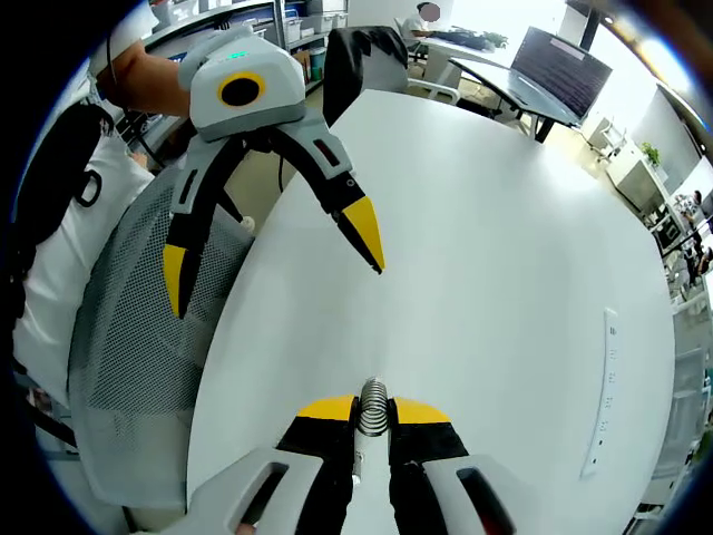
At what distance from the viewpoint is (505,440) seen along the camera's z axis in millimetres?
195

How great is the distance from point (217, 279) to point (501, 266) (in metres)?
0.367

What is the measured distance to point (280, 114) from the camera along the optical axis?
11.7cm

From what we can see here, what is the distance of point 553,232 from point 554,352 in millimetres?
202

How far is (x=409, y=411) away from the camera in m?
0.089

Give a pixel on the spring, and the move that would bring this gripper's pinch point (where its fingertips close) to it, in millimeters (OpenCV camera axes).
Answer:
(373,407), offset (-1, -4, -24)

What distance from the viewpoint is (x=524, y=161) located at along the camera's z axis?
1.198 ft

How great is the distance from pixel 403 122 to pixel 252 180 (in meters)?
1.248

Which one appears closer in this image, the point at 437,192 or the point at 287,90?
the point at 287,90

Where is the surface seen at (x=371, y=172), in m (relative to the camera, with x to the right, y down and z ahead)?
(0.007, -0.167, 0.322)

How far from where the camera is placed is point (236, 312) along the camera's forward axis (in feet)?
0.796

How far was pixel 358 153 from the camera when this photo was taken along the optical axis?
0.339 m

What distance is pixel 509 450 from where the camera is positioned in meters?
0.189

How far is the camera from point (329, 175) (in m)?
0.137

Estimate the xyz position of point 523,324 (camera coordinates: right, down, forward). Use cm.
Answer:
(19.4, 4.9, 24.5)

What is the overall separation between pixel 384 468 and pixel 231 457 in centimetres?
17.2

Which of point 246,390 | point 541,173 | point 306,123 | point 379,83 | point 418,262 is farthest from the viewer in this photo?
point 379,83

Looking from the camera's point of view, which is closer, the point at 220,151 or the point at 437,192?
the point at 220,151
